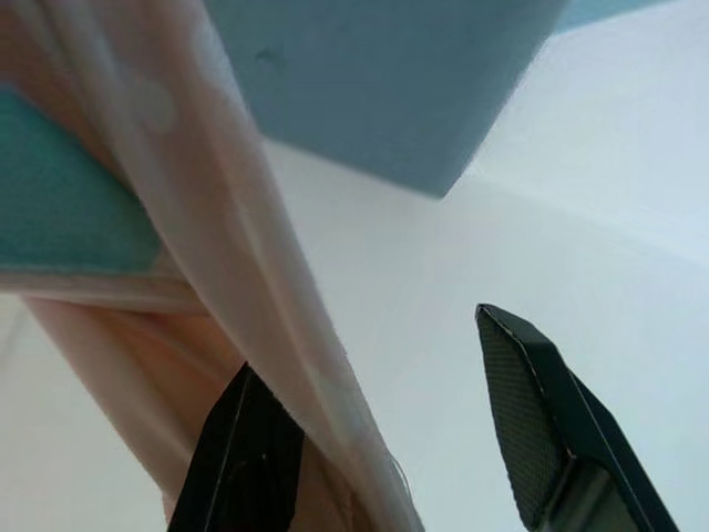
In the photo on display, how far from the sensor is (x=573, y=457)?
0.067 meters

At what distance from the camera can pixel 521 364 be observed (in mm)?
83

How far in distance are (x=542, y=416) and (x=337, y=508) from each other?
4.2 cm

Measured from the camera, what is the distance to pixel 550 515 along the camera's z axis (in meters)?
0.074

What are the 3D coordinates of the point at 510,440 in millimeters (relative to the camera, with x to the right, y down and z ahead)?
(31, 36, 89)

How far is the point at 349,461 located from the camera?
0.272 feet

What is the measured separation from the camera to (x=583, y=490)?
6.8 centimetres

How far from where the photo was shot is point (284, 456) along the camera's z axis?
0.074 meters

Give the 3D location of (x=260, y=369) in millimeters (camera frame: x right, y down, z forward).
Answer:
(-17, 20, 81)

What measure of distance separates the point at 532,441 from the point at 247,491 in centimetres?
4.9

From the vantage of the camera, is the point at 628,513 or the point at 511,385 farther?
the point at 511,385

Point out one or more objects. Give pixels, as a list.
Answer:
- fabric (222, 245)

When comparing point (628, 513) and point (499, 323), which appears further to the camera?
point (499, 323)

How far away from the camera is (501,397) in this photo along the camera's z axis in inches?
3.66

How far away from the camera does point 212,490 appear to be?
0.065 m

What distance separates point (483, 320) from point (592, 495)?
4.5 centimetres
